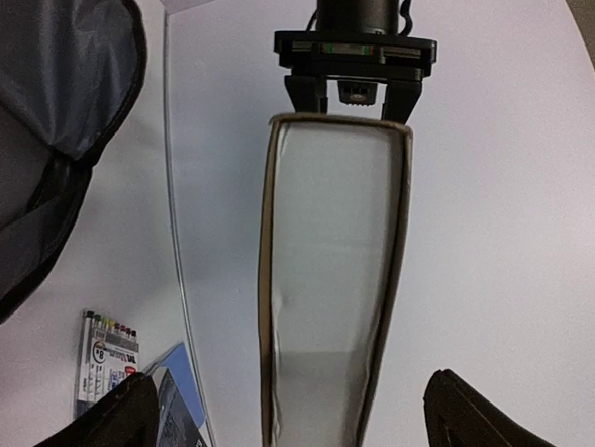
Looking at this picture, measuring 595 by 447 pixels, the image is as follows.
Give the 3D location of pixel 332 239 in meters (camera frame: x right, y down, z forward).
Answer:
(0.012, 0.005, 0.114)

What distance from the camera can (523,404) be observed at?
0.515 metres

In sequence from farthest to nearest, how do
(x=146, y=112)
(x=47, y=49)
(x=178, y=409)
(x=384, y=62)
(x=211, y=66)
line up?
(x=211, y=66) > (x=146, y=112) > (x=178, y=409) > (x=47, y=49) > (x=384, y=62)

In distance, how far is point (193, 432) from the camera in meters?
0.435

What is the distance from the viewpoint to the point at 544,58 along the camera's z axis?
20.94 inches

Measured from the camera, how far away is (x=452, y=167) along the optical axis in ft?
1.835

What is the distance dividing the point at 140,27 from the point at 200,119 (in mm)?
349

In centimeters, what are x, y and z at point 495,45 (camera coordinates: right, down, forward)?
(39.3, -35.1, 55.0)

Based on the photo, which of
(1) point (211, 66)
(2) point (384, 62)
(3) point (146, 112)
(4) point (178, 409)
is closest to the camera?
(2) point (384, 62)

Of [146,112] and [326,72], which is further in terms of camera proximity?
[146,112]

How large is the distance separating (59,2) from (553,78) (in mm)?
799

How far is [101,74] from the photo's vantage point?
0.265 metres

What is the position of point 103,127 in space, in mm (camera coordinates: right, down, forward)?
(-182, -89, 284)

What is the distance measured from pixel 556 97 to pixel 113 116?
74.1cm

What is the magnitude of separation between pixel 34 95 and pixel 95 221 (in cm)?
18.1

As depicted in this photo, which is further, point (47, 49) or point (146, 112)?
point (146, 112)

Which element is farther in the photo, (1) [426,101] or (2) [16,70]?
(1) [426,101]

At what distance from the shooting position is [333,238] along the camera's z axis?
114 mm

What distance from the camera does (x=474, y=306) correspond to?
54.3 cm

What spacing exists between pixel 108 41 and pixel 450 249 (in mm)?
567

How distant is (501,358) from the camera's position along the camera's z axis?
0.529 meters

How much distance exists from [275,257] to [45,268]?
258 mm

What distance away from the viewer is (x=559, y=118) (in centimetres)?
52.5
